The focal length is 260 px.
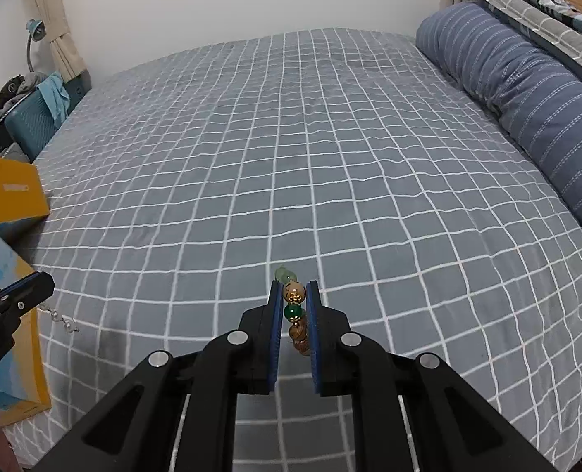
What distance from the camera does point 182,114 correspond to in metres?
0.511

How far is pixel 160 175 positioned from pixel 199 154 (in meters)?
0.076

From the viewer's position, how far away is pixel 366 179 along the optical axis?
0.315 m

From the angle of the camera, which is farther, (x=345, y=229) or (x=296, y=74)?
(x=296, y=74)

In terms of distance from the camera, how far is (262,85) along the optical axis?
1.840 feet

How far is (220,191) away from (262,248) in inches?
4.57

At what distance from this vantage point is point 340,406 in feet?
0.535

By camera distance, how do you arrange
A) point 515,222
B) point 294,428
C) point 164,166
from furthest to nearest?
point 164,166, point 515,222, point 294,428

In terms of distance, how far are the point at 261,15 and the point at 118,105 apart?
631mm

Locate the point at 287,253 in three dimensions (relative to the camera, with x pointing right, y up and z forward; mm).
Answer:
(-3, -18, 252)

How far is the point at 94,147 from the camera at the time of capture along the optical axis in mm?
494

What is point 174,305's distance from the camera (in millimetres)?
224

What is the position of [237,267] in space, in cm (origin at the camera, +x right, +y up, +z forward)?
(-5.3, -3.1, 24.8)

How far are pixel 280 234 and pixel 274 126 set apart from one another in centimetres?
25.4

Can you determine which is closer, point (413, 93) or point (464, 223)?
point (464, 223)

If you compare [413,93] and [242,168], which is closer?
[242,168]

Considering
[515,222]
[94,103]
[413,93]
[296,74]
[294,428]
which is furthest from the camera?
[94,103]

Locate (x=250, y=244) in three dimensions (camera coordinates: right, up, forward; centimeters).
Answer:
(-4.2, -0.9, 26.4)

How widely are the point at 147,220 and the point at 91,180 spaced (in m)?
0.255

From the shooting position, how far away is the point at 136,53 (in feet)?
2.438

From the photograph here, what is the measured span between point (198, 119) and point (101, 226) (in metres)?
0.305

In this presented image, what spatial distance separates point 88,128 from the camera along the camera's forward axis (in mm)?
596

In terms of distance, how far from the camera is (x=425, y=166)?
32.5 cm
